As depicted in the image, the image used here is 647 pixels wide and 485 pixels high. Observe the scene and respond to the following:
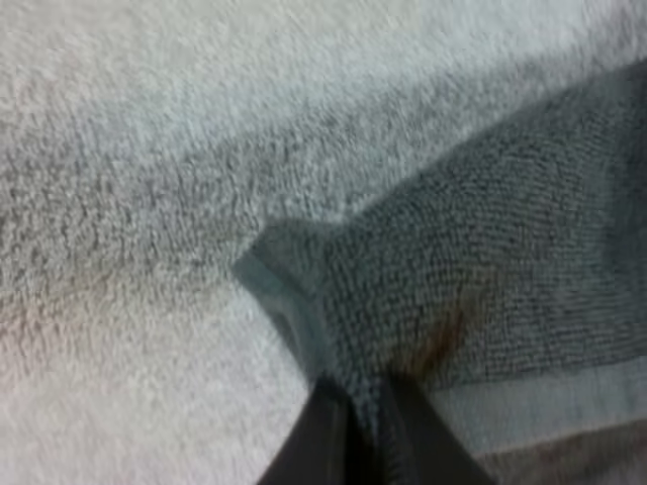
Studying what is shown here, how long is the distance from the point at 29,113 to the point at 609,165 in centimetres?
17.1

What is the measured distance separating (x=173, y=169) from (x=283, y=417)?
3.58 inches

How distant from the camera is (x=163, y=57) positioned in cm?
17.6

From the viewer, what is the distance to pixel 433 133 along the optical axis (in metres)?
0.20

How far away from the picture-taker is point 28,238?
0.576 feet

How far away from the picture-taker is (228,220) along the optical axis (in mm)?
191

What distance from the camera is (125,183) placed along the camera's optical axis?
18.0 centimetres

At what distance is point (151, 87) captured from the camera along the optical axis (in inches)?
6.96

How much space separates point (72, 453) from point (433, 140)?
15.2 centimetres

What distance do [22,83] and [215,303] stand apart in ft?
0.27

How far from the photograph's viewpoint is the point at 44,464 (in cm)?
19.0

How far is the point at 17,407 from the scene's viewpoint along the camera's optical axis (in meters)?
0.18

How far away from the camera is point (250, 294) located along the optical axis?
198 mm

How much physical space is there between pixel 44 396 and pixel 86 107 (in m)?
0.09

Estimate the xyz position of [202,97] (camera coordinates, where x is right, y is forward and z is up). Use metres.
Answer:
(-0.039, 0.181, 0.046)

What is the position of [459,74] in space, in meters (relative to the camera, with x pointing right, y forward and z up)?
(0.040, 0.203, 0.059)

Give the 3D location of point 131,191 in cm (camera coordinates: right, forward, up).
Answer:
(-6.0, 18.1, 1.8)

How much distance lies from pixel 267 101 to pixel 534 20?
9.4cm

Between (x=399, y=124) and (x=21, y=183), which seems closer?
(x=21, y=183)

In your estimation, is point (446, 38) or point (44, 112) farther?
point (446, 38)

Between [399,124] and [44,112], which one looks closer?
[44,112]
